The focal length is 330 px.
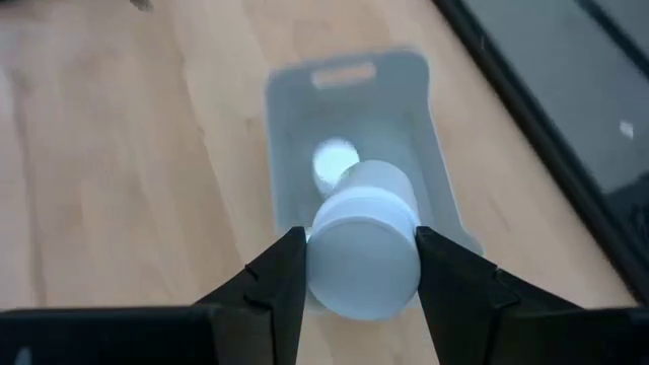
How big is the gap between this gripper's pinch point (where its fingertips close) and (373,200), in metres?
0.015

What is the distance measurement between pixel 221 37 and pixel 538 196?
1.273 ft

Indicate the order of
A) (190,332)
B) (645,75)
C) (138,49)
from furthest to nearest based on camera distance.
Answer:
1. (138,49)
2. (645,75)
3. (190,332)

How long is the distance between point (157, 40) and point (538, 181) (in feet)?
1.496

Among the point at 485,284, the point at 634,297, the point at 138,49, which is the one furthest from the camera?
the point at 138,49

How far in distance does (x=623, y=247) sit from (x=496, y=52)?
0.214m

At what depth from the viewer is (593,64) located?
0.330m

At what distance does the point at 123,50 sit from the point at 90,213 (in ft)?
0.676

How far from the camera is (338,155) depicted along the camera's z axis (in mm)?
254

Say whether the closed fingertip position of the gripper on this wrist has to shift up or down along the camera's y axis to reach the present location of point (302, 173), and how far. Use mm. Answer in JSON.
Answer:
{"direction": "up", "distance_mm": 29}

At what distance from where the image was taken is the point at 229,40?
1.280 ft

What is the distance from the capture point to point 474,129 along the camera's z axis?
1.080ft

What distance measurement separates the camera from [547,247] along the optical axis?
0.947ft

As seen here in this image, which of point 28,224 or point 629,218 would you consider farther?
point 28,224

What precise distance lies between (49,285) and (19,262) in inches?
1.73

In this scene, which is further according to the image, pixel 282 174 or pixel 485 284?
pixel 282 174

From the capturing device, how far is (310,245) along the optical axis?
0.097 metres

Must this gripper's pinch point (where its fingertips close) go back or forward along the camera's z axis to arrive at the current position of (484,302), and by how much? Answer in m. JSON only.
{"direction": "back", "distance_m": 0.047}

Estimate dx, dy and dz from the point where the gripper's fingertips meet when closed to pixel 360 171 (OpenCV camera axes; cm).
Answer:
(0.4, -2.4, 3.0)

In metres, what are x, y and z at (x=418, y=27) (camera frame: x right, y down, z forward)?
(0.106, -0.180, 0.374)

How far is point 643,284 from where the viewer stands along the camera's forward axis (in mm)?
261

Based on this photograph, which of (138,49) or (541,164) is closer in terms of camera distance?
(541,164)

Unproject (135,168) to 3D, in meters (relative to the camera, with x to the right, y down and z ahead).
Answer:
(-0.205, -0.016, 0.347)

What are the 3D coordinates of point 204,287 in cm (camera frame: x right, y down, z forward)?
(-11.4, 9.7, 30.3)

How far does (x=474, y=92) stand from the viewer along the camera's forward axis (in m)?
0.342

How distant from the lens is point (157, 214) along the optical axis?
0.329 meters

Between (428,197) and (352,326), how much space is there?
137mm
